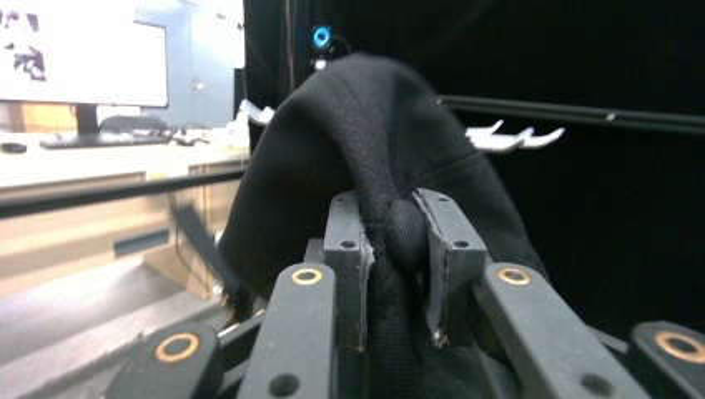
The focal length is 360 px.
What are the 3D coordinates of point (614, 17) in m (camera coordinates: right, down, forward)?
(0.670, -0.468, 0.917)

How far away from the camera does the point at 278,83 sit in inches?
59.24

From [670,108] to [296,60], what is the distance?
120.3 centimetres

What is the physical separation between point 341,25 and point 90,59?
102.5 centimetres

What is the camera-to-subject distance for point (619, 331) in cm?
104.0

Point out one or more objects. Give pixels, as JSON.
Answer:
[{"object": "black fabric cap", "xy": [374, 150]}]

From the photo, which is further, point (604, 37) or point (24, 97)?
point (24, 97)

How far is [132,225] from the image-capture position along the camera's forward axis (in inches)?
54.07

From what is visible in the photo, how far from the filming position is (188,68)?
417.1cm

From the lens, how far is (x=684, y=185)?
0.913 metres

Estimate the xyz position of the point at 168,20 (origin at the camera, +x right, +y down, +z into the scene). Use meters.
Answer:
(-2.015, -1.961, 3.920)

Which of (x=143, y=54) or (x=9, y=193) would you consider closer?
(x=9, y=193)

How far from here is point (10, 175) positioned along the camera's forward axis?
0.990 metres

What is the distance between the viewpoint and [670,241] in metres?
0.948

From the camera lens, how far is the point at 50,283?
3.942 feet

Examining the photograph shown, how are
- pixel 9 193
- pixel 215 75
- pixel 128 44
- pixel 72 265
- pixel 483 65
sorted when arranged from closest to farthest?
1. pixel 9 193
2. pixel 483 65
3. pixel 72 265
4. pixel 128 44
5. pixel 215 75

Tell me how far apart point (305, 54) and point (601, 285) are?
4.305 ft

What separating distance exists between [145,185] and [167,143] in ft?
1.890
